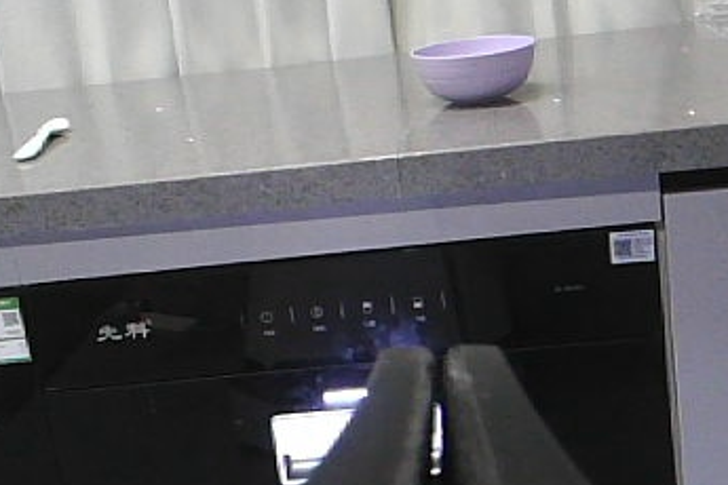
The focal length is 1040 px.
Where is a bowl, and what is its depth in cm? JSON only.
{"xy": [469, 70], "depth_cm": 104.5}
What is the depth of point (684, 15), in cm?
151.6
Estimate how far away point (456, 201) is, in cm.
93.2
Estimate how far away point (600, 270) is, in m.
0.951
